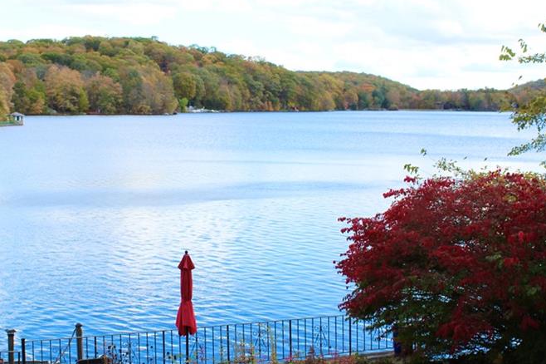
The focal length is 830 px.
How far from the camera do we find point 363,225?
44.7 ft

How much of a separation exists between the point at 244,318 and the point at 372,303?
12810 mm

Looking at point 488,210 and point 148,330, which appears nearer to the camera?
point 488,210

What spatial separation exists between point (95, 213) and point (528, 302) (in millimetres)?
36983

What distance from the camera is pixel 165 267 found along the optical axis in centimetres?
3259

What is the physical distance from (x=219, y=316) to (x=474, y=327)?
14.6 m

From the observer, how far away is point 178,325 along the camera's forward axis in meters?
16.3

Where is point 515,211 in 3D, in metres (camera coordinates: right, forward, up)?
(3.54, 12.39, -0.43)

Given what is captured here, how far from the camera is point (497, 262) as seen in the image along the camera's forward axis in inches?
486

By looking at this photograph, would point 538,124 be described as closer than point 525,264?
No

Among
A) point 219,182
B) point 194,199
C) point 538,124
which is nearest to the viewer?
point 538,124

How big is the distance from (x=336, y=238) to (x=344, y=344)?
16892mm

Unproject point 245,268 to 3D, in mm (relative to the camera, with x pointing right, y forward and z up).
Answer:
(-1087, 32390, -3380)

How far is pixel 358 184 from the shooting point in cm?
6215

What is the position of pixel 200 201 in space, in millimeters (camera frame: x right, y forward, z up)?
(-4541, 51823, -1222)

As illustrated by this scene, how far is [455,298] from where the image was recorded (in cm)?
1281

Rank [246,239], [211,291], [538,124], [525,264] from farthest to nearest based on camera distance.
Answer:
[246,239], [211,291], [538,124], [525,264]

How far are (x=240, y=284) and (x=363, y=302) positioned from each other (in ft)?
56.9

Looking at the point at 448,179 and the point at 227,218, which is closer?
the point at 448,179

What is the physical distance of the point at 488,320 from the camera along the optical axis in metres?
12.8

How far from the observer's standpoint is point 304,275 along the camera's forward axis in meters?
31.3

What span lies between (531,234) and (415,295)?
6.73ft

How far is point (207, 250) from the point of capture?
1417 inches
